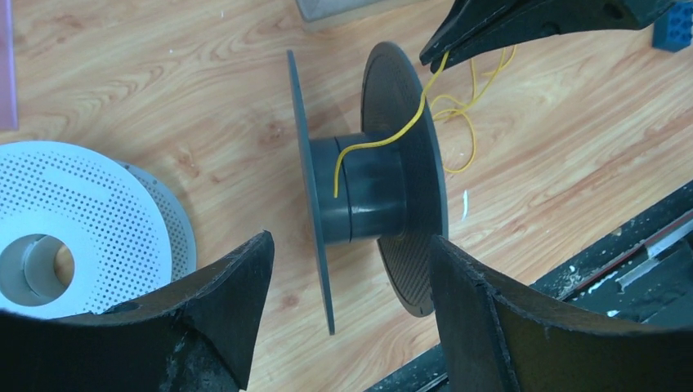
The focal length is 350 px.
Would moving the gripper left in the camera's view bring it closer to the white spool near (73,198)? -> yes
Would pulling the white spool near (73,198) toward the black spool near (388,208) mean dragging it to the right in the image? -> yes
